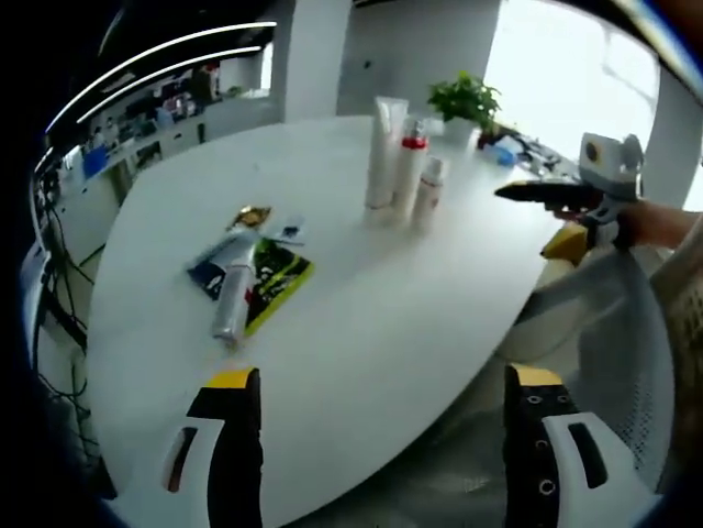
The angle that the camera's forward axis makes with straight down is 45 degrees.
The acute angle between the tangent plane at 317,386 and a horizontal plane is 0 degrees.
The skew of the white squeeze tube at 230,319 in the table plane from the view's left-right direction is 86 degrees.
